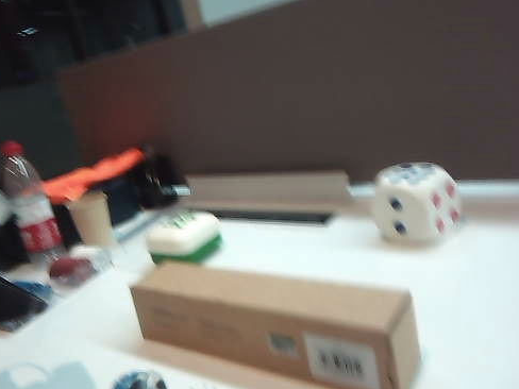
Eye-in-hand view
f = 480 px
Pulling the paper cup toward the side edge of the photo it's closest to: left or right? left
Dragging a cursor across the photo from the right edge to the left edge, which would it pass first, the white die at column 416, row 202 or the paper cup? the white die
Would `dist(the white die at column 416, row 202) < dist(the paper cup)` evaluate to true, with dist measured from the camera? yes
